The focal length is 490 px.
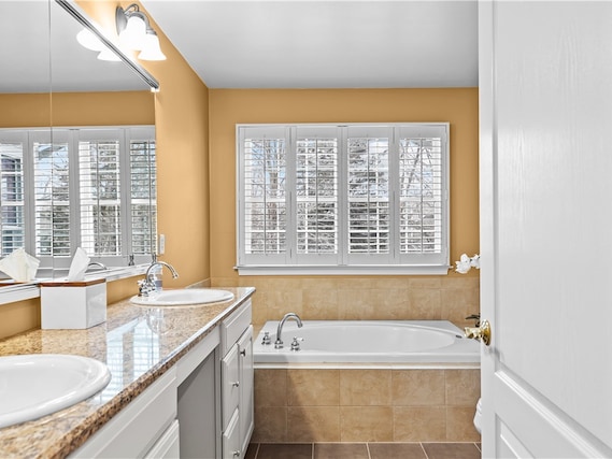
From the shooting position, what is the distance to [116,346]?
1.39 meters

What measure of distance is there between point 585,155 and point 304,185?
11.3ft

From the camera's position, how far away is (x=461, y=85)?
4029 millimetres

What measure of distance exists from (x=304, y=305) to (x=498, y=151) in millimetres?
3141

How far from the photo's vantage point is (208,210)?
163 inches

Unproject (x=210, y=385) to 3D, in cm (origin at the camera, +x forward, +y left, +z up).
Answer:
(206, 40, -65)

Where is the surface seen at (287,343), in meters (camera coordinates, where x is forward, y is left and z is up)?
(3.58, 0.13, -0.83)

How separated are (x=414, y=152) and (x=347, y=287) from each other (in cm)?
126

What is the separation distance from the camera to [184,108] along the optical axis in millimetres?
3417

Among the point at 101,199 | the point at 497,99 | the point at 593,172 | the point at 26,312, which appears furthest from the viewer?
the point at 101,199

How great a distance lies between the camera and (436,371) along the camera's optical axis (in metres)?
2.94

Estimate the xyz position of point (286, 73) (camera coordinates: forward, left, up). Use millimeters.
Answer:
(3745, 148, 1191)

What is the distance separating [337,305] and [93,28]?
8.99 ft

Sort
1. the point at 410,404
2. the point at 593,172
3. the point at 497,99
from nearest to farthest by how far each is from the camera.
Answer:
the point at 593,172
the point at 497,99
the point at 410,404

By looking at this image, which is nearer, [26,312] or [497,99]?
[497,99]

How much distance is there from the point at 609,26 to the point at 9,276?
1.65m

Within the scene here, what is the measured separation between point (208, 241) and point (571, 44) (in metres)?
3.60

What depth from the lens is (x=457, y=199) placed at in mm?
4104

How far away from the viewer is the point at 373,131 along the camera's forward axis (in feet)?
13.4

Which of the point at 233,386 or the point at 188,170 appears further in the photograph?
the point at 188,170

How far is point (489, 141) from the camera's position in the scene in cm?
115

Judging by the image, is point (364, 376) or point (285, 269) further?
point (285, 269)

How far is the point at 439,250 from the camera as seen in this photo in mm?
4101
